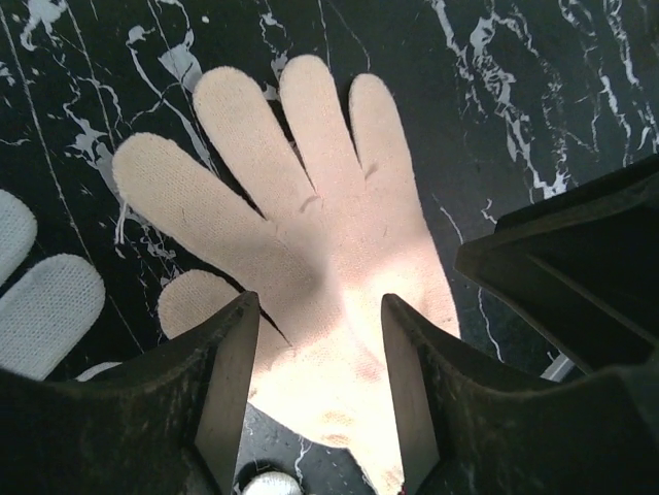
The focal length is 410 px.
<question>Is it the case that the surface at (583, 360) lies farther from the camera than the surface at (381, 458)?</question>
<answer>Nope</answer>
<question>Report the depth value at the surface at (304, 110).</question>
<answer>17.8 centimeters</answer>
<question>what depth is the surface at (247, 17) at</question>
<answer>17.2 centimeters</answer>
